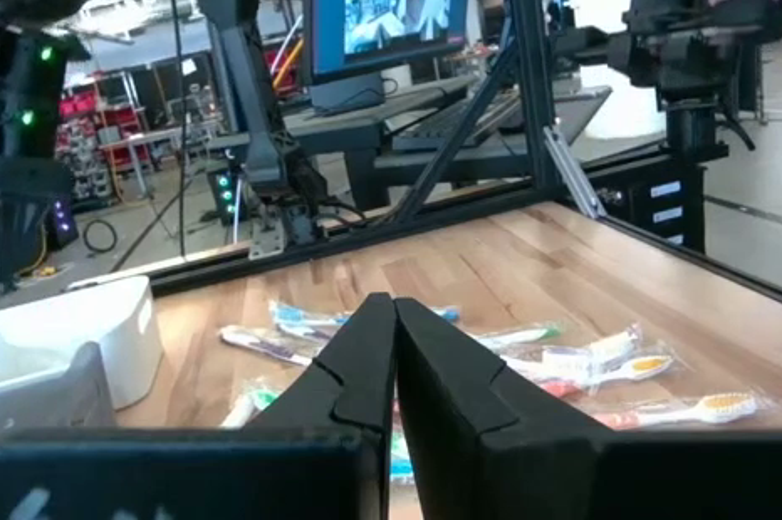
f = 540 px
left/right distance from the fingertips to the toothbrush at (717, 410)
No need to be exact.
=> 21 centimeters to the right
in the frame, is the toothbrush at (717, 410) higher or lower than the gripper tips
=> lower
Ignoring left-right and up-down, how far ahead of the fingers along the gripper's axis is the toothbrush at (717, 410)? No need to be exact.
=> 16 centimeters
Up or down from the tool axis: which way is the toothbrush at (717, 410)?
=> down
